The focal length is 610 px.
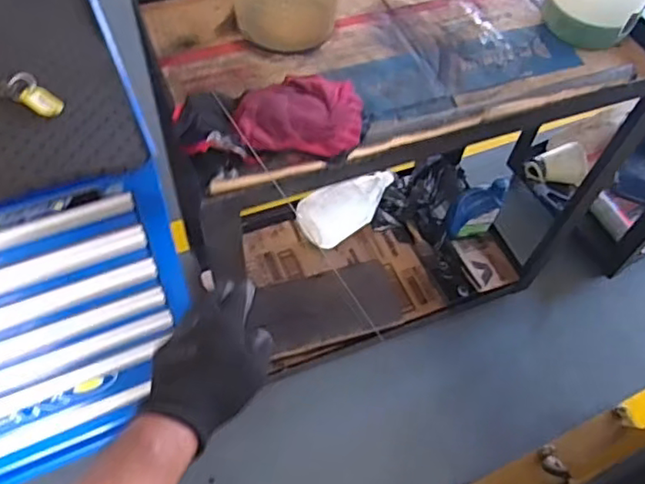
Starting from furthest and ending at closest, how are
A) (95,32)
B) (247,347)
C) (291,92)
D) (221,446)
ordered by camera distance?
(221,446), (291,92), (95,32), (247,347)

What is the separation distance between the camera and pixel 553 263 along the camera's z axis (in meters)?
1.643

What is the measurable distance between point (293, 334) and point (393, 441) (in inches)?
14.19

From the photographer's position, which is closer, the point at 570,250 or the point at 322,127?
the point at 322,127

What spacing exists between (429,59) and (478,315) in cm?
79.1

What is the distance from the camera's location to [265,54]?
3.206 feet

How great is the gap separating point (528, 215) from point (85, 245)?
138.5 cm

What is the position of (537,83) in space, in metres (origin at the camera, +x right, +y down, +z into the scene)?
(0.345, -0.253, 0.958)

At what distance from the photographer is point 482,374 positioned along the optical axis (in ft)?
5.012

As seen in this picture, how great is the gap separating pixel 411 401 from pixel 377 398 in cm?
8.5

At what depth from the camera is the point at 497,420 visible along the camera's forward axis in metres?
1.480

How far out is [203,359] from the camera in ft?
1.737

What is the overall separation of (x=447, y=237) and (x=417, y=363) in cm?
35.5

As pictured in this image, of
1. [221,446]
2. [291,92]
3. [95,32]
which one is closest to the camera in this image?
[95,32]

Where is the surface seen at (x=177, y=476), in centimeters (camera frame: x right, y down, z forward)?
(-10.9, 17.7, 47.0)

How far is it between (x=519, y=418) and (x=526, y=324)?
9.77 inches

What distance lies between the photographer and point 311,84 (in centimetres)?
89.6

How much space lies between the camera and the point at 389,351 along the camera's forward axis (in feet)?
5.164

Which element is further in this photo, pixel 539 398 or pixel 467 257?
pixel 467 257

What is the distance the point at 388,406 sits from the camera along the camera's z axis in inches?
60.21

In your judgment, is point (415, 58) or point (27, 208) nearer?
point (27, 208)

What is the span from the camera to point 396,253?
1.677 m

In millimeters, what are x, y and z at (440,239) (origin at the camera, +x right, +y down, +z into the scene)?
(318, -7, 1627)
